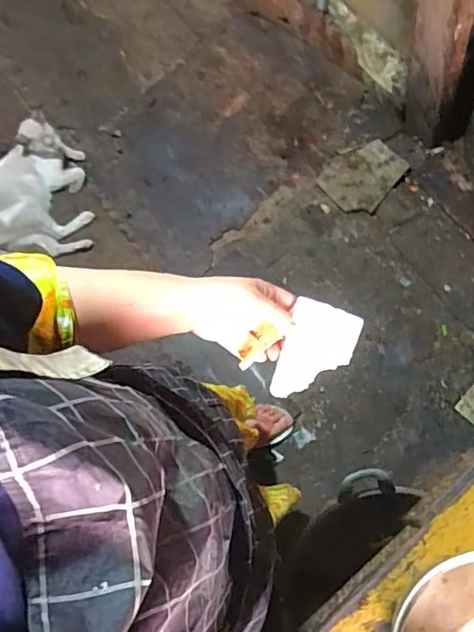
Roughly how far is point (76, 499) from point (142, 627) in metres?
0.080

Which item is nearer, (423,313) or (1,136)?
(423,313)

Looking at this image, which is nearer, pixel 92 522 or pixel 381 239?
pixel 92 522

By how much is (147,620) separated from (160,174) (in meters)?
1.321

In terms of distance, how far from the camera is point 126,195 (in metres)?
1.489

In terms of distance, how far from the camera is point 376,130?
156.2cm

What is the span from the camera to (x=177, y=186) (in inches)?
57.83

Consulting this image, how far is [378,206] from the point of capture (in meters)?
1.468

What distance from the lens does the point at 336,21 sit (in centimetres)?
165.4

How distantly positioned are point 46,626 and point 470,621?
0.513m

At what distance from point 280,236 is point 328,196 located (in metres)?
0.180

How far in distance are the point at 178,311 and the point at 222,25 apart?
1413mm

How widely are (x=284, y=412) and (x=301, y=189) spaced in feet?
2.109

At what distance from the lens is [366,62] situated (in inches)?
60.64

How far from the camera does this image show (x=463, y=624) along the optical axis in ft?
1.755

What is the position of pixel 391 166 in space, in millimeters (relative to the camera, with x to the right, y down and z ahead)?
(456, -430, 1513)

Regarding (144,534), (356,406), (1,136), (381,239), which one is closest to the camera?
(144,534)

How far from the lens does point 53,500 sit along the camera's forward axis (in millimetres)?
241

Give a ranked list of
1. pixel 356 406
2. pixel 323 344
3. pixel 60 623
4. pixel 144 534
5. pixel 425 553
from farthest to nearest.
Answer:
pixel 356 406 > pixel 425 553 > pixel 323 344 > pixel 144 534 > pixel 60 623

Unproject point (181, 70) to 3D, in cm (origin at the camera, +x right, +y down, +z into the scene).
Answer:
(-15.6, -75.6, 172.8)

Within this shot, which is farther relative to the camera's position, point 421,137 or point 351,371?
point 421,137

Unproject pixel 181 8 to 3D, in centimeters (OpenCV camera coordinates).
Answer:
(-16.7, -101.4, 186.2)

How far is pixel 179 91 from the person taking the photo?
1.633 metres
